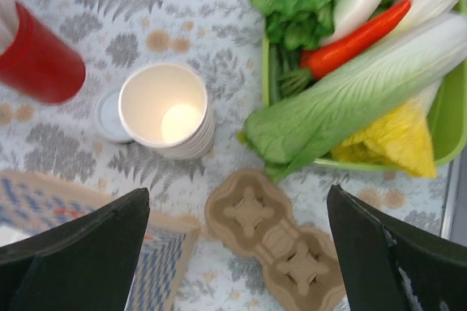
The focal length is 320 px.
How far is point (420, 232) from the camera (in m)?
0.090
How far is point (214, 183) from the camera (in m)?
0.497
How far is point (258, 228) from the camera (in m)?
0.457
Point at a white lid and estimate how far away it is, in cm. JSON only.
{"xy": [108, 124], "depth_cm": 48.7}
